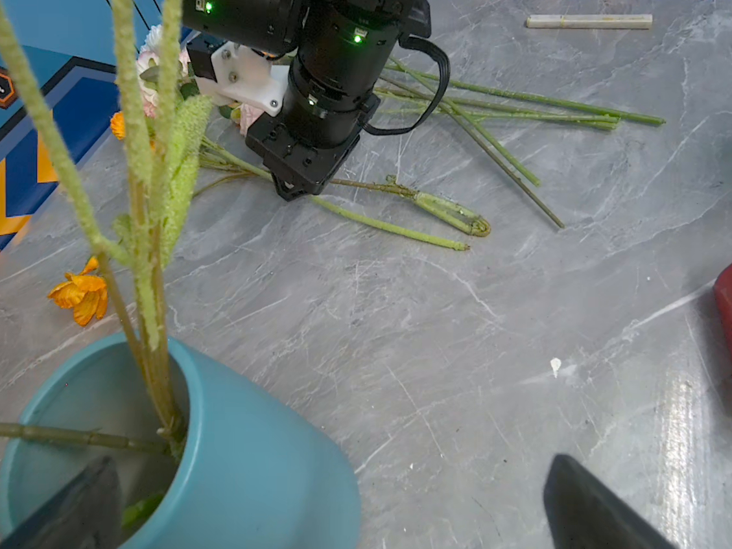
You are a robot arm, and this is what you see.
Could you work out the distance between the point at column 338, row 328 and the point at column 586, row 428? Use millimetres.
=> 193
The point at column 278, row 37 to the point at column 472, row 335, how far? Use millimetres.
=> 252
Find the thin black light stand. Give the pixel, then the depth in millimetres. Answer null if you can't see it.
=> null
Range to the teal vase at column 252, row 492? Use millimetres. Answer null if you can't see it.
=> 162
